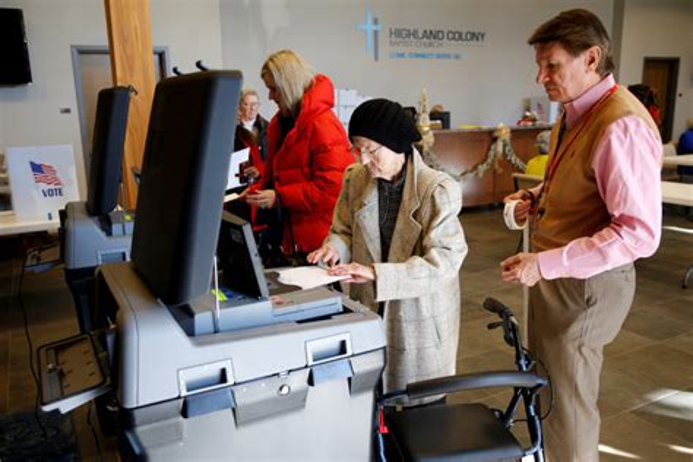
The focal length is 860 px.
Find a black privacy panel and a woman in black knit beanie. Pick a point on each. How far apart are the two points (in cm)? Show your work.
Black privacy panel: pixel (184, 182), depth ≈ 184.3 cm
Woman in black knit beanie: pixel (399, 243), depth ≈ 271.2 cm
Gap across the image ≈ 53.3 cm
Depth gap = 271.2 − 184.3 = 86.9 cm
Distance = √(gap across the image² + depth gap²) = √(53.3² + 86.9²) = 101.9 cm
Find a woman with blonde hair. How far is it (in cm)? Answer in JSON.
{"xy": [301, 154], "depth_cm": 367.5}
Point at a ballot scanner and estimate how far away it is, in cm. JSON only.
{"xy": [98, 209], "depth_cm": 298.2}
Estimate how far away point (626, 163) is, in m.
2.395
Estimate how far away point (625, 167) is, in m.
2.391
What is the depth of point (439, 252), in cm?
258.3
